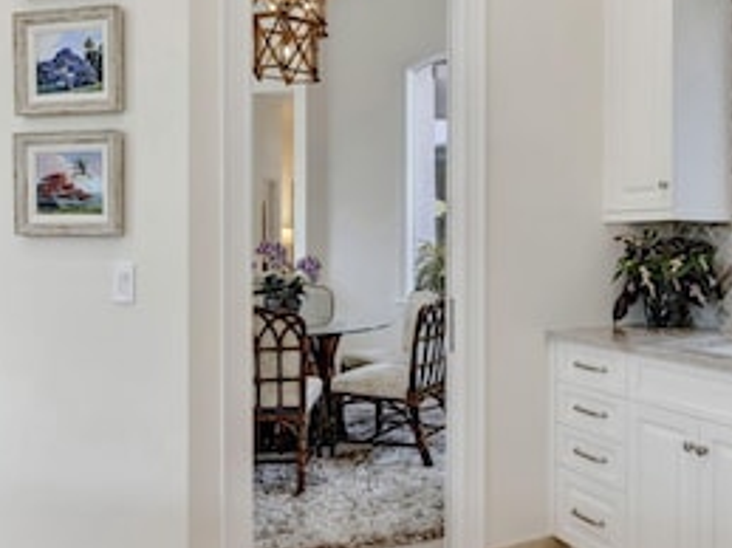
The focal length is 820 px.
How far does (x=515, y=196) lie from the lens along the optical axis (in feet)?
9.95

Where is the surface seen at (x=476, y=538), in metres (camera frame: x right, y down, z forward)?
(0.42, 0.96, 2.98)

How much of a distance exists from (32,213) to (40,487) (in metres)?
0.85

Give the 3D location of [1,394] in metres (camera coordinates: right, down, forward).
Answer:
(-1.11, 0.37, 2.82)

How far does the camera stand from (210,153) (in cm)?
255

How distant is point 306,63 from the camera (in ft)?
16.1

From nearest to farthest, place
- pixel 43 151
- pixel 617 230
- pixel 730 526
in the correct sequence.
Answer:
pixel 730 526 → pixel 43 151 → pixel 617 230

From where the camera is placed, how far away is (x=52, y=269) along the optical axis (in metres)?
2.73

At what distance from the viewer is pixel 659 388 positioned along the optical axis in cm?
254

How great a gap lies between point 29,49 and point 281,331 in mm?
1760

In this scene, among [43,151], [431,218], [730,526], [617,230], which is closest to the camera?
[730,526]

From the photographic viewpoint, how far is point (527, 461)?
308cm

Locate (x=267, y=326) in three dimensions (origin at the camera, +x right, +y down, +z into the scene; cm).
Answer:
(-43, 25, 404)

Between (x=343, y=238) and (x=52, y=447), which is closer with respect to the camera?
(x=52, y=447)

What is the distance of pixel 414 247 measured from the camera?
6.27 metres

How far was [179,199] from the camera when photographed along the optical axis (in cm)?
253

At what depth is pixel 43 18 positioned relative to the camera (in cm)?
270

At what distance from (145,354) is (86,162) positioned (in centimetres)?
61

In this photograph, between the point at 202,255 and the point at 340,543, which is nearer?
the point at 202,255

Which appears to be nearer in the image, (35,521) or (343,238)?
(35,521)

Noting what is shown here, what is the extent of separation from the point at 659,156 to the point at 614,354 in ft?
2.51

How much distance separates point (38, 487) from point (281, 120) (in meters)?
4.68

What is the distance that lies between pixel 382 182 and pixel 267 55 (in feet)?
5.01
